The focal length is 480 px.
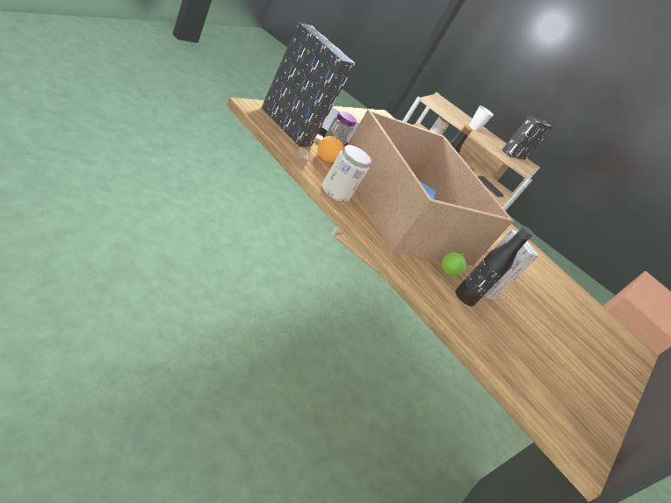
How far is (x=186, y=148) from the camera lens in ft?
9.055

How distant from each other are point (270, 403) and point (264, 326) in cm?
36.3

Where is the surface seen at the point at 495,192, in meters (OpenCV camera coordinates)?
(0.794, -0.291, 2.397)

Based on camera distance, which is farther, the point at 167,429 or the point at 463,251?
the point at 167,429

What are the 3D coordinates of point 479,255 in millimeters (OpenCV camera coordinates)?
(397, 12, 1330)

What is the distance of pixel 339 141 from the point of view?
1.359 meters

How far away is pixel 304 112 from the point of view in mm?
1339

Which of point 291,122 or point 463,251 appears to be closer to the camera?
point 463,251

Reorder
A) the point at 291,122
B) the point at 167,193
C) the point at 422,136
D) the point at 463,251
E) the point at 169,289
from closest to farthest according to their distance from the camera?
the point at 463,251 → the point at 291,122 → the point at 422,136 → the point at 169,289 → the point at 167,193

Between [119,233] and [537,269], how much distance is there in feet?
5.413

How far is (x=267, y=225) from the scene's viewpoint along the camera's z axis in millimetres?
2599

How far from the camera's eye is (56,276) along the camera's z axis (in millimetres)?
1761

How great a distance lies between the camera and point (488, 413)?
2349 mm

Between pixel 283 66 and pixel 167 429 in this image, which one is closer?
pixel 283 66

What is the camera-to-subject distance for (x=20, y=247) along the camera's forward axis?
1.777 metres

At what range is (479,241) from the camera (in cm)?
128.1

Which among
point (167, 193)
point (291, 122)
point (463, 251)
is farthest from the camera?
point (167, 193)

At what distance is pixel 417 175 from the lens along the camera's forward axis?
5.188 ft

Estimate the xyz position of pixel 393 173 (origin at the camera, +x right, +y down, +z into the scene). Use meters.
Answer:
(0.147, -0.197, 1.221)

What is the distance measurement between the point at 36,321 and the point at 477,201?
4.788 ft

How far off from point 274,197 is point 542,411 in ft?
6.811

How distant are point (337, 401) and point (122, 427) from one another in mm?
818

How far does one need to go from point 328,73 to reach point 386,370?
4.655 feet
